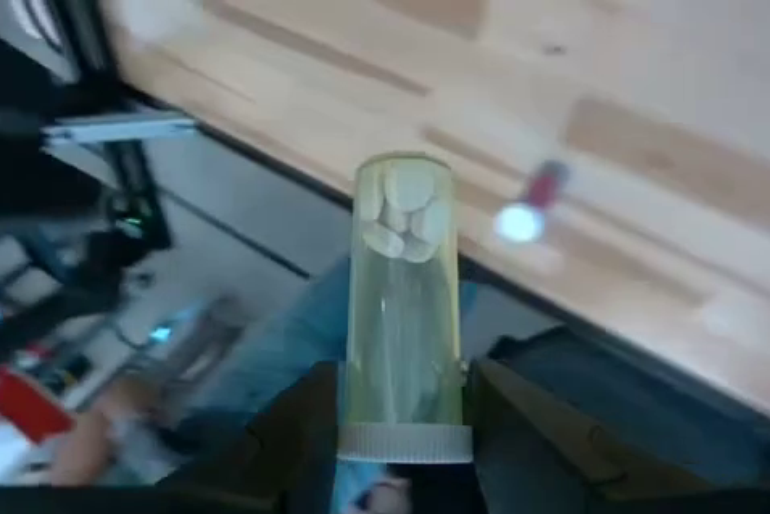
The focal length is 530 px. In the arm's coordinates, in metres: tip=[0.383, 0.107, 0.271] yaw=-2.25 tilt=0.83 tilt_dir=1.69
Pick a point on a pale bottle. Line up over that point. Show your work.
Pale bottle: pixel (400, 298)
Going straight down, the gripper lands at: (403, 381)
Offset right in the image ≈ -0.007 m
Offset up in the image ≈ 0.014 m
Image right, in the arm's axes = (cos(yaw), sin(yaw)) = (cos(-2.25), sin(-2.25)) = (-0.628, -0.778)
Image up, in the arm's axes = (-sin(yaw), cos(yaw)) = (0.778, -0.628)
Move = offset right · image right + offset up · image up = -0.007 · (-0.628, -0.778) + 0.014 · (0.778, -0.628) = (0.015, -0.003) m
Target = tip + move = (0.383, 0.107) + (0.015, -0.003) = (0.398, 0.104) m
Distance to move = √(0.015² + (-0.003)²) = 0.015 m
Lined up before the move (within 0.02 m)? 0.015 < 0.02, so yes
